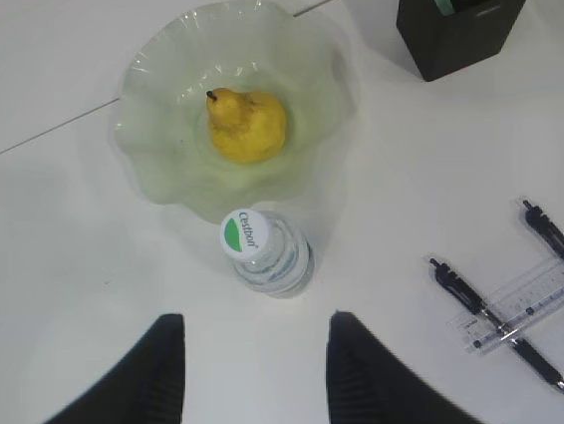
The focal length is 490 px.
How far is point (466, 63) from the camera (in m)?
0.454
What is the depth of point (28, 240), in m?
0.525
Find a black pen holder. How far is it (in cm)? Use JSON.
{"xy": [449, 43], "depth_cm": 40.8}
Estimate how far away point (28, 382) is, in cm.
48.8
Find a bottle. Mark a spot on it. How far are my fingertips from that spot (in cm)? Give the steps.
Where the fingertips would meet: pixel (254, 348), depth: about 12.0 cm
Bottle: pixel (270, 252), depth: about 29.7 cm
Forward = object depth - fingertip depth = 29.7 - 12.0 = 17.7 cm
Right of the fingertips: about 1.3 cm
Down from the fingertips: about -1.1 cm
Distance = sqrt(forward^2 + right^2 + down^2) = sqrt(17.7^2 + 1.3^2 + (-1.1)^2) = 17.8 cm
